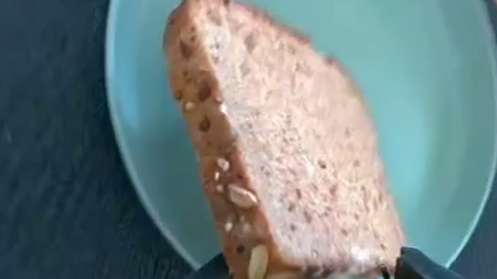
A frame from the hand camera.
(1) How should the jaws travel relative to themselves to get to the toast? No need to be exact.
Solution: left by 0.01 metres, up by 0.02 metres and forward by 0.01 metres
